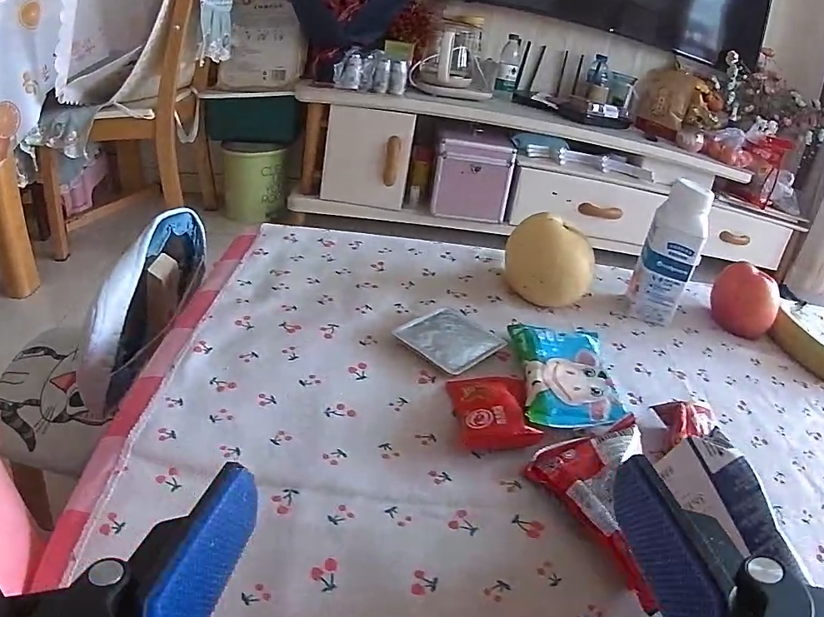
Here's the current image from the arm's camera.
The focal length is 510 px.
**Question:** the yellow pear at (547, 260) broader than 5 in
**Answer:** No

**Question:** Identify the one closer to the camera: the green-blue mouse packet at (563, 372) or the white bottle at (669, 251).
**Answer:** green-blue mouse packet

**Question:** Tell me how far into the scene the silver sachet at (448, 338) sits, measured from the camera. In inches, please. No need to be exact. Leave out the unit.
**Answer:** 15

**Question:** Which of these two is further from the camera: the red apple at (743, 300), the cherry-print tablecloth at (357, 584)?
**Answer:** red apple

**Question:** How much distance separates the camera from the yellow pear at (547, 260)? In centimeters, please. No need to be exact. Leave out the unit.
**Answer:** 42

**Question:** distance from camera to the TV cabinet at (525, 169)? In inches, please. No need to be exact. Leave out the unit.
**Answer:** 55

